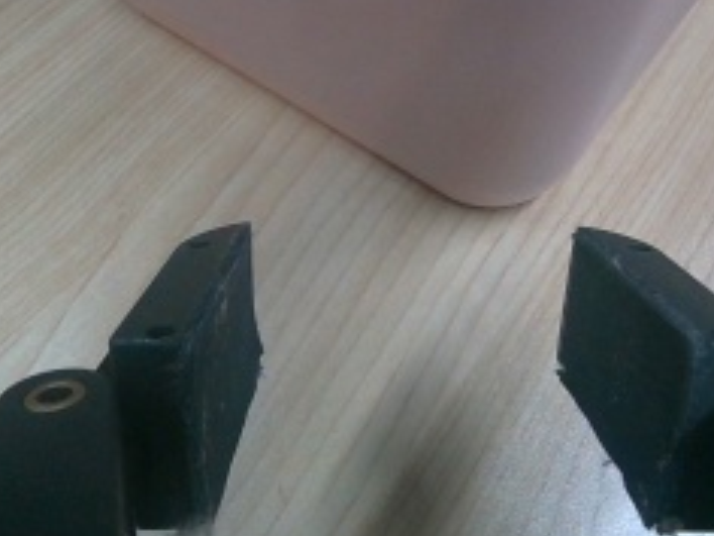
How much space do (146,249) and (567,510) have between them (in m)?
0.110

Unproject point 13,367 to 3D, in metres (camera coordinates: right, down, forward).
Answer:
(-0.078, 0.023, 0.148)

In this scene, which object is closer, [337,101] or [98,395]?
[98,395]

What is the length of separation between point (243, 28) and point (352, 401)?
9.2 centimetres

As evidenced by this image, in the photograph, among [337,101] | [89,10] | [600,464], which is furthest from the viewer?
[89,10]

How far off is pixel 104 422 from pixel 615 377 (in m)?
0.065

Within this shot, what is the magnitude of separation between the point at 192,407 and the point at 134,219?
0.099m

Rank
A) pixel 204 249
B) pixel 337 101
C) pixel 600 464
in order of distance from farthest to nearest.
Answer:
pixel 337 101
pixel 600 464
pixel 204 249

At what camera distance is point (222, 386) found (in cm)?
8.5

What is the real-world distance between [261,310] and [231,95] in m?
0.064

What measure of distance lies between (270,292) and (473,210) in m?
0.053

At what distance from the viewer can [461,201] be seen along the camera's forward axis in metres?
0.158

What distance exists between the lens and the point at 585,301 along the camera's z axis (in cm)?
9.8

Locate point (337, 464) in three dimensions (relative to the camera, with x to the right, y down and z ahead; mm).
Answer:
(-4, 41, 136)

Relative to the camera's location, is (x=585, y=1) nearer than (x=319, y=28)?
Yes

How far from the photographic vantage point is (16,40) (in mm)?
190

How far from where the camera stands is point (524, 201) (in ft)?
0.518

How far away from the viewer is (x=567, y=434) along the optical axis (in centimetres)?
13.7

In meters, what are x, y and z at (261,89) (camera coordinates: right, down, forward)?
(-0.026, -0.049, 0.179)

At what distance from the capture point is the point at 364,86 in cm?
14.4

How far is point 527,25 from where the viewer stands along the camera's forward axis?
0.341 feet

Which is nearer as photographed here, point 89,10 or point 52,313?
point 52,313

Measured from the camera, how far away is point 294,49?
0.150 metres
